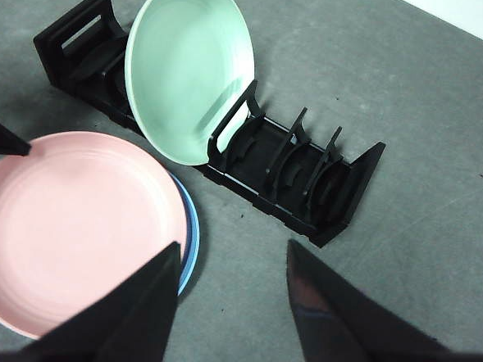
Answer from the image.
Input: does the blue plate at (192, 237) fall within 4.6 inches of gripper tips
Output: Nope
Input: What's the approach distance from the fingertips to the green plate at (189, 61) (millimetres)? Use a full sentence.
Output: Along where the gripper points, the separation between its tips and the green plate at (189, 61) is 332 millimetres.
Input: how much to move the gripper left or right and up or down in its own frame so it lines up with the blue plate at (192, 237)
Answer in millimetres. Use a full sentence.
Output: The alignment correction needed for the blue plate at (192, 237) in the gripper's frame is 44 millimetres left and 147 millimetres down.
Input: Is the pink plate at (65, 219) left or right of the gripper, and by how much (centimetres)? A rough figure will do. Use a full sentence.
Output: I need to move sideways to line up with the pink plate at (65, 219), and the move is 17 centimetres left.
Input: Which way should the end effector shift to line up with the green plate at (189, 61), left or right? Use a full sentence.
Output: In this image, the green plate at (189, 61) sits on the gripper's left.
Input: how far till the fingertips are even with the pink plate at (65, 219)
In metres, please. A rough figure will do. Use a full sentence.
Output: Moving straight along its axis, the tool tip reaches the level of the pink plate at (65, 219) after 0.24 metres.
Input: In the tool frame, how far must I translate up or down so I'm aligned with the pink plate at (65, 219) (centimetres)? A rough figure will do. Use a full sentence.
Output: The up/down move of the end effector in its own frame that lines it up with the pink plate at (65, 219) is 12 centimetres down.
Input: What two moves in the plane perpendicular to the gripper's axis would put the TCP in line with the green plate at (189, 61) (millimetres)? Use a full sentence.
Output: The sideways and vertical offset from the gripper's axis to the green plate at (189, 61) is 50 millimetres left and 29 millimetres up.
